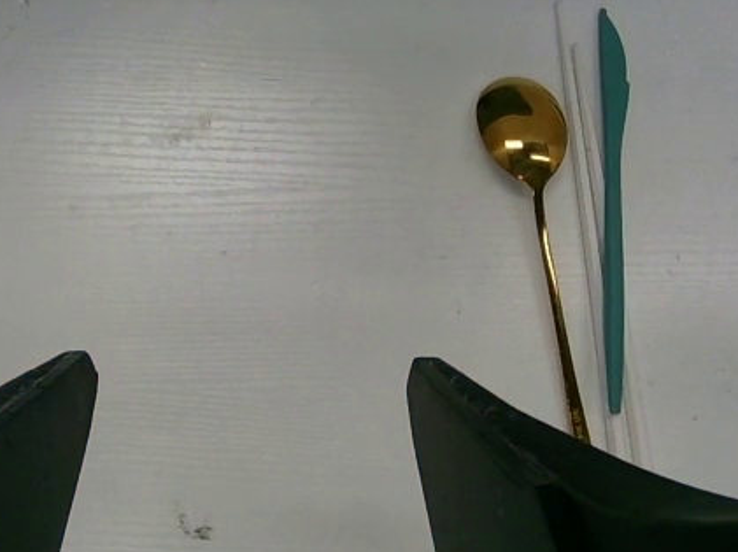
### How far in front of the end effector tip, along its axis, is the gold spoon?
178 mm.

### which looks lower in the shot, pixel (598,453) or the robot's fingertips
Pixel (598,453).

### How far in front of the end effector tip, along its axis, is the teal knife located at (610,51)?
211 mm.

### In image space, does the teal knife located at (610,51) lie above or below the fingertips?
Above.

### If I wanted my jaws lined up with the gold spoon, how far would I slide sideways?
Right: 117 mm.

